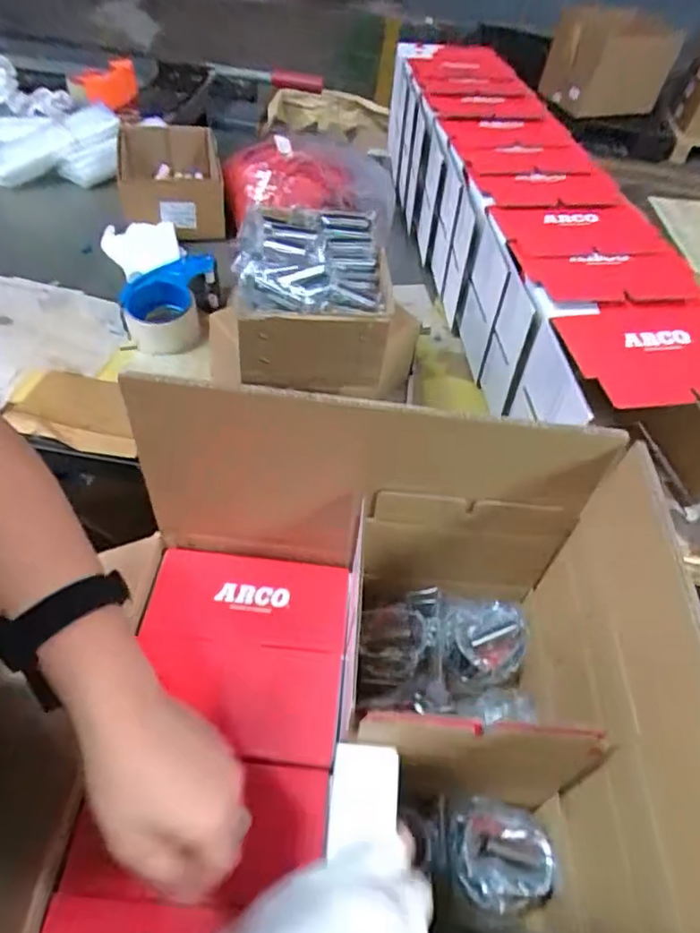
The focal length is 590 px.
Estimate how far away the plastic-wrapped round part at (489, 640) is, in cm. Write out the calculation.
Endpoints: (473, 599), (473, 694)
Actual span ≈ 9.2 cm
Apparent span = 694 − 599 = 95 px
Depth = focal length × actual span ÷ apparent span = 590 × 9.2 ÷ 95 = 57.1 cm
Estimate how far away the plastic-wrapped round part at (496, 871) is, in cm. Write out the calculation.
Endpoints: (501, 803), (501, 929)
Actual span ≈ 10.0 cm
Apparent span = 929 − 803 = 126 px
Depth = focal length × actual span ÷ apparent span = 590 × 10.0 ÷ 126 = 46.8 cm
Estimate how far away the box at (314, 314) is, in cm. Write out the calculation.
Endpoints: (328, 211), (327, 394)
Actual span ≈ 19.0 cm
Apparent span = √((328 − 327)² + (394 − 211)²) = 183 px
Depth = focal length × actual span ÷ apparent span = 590 × 19.0 ÷ 183 = 61.3 cm
